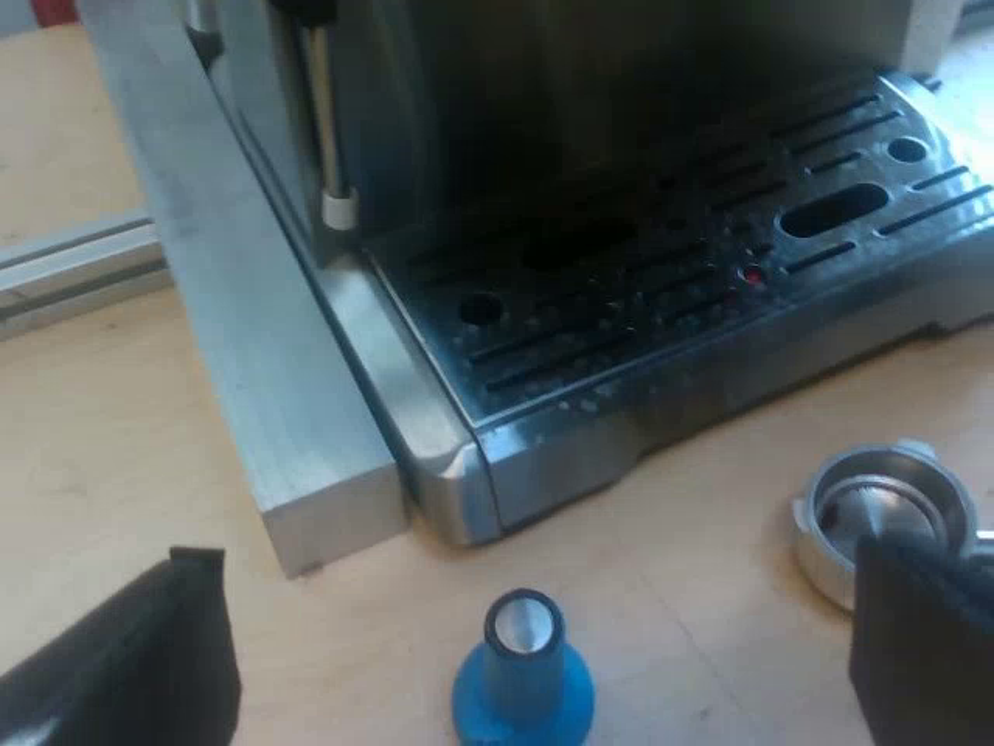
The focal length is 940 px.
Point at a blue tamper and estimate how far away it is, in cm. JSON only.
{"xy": [524, 684], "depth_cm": 29.3}
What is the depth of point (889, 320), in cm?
40.6
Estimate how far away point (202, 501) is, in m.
0.39
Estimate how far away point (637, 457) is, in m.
0.41
